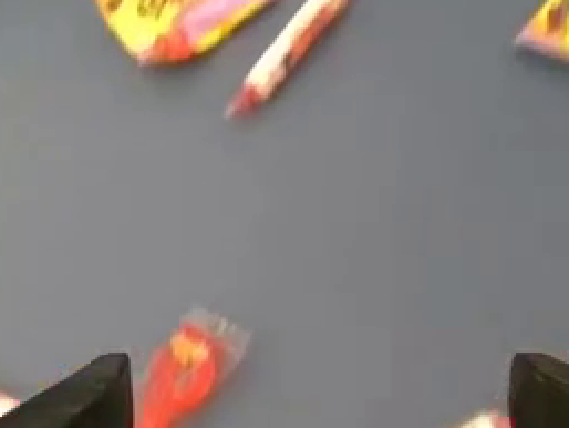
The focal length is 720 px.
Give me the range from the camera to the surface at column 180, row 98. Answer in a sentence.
The distance between the lens and the surface at column 180, row 98 is 32.8 centimeters.
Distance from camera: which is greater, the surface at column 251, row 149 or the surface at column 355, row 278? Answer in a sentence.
Out of the surface at column 251, row 149 and the surface at column 355, row 278, the one further from the camera is the surface at column 251, row 149.
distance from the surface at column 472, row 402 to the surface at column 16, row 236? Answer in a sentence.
The distance of the surface at column 472, row 402 from the surface at column 16, row 236 is about 21.1 centimeters.
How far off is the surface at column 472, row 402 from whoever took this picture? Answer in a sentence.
From where the picture was taken, the surface at column 472, row 402 is about 22.0 centimeters away.
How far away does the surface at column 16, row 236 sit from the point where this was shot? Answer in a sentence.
Along the camera's viewing axis, the surface at column 16, row 236 is 32.0 centimeters out.
